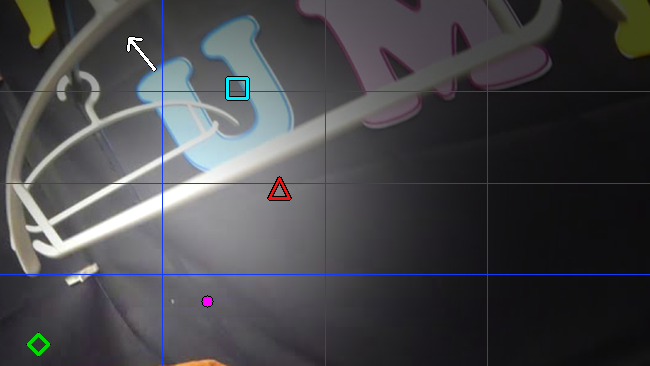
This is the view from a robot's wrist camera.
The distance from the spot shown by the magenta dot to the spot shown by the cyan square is 0.626 m.
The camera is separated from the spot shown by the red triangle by 0.821 m.
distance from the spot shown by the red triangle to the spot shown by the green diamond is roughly 0.785 m
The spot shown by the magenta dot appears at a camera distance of 0.962 m.
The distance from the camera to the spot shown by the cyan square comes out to 0.781 m.
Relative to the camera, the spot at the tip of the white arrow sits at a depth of 0.747 m.
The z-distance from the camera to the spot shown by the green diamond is 0.733 m.
